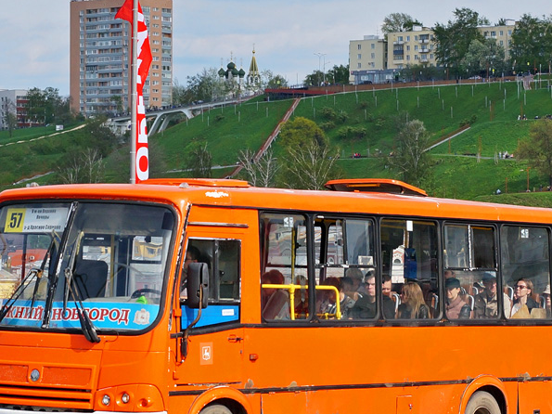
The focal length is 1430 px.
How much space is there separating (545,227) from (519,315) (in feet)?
3.92

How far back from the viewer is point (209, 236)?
13.2m

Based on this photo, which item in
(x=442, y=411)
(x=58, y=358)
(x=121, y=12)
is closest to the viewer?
(x=58, y=358)

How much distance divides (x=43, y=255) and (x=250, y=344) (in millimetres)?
2104

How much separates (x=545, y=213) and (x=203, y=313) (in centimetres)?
594

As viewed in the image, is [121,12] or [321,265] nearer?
[321,265]

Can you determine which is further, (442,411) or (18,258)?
(442,411)

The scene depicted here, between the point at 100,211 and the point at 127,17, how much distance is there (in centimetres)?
1264

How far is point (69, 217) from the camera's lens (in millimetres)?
13096

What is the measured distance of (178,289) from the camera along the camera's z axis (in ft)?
41.9

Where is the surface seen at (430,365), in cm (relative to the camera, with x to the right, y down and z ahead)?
(168, 172, 1562)

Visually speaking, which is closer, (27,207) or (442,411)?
(27,207)

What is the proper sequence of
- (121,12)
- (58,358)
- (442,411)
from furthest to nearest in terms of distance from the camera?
(121,12)
(442,411)
(58,358)

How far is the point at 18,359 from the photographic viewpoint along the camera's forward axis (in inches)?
508

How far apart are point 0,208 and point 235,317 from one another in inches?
97.6

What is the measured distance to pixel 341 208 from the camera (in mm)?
14568

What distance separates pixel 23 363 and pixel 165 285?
1.47m

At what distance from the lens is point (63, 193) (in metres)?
13.3

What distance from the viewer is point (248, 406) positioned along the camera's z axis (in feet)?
43.9

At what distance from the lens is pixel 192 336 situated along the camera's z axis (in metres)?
12.9

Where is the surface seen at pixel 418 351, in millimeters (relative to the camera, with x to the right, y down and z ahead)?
(1539, 1554, 15471)

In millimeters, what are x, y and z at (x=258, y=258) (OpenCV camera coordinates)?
(-168, 490, 13634)

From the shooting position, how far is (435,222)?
15866mm
